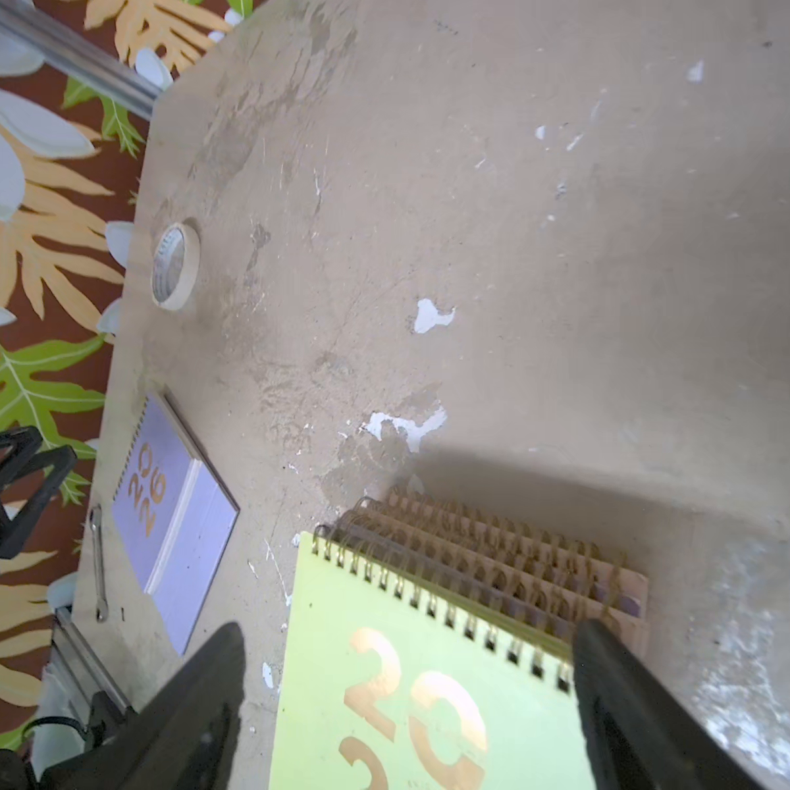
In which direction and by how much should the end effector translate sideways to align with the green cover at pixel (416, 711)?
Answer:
Looks like 0.1 inches to the right.
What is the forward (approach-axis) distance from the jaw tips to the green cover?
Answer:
Still 1.5 inches.
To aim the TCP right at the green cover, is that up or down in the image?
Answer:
Head down to aim at the green cover.
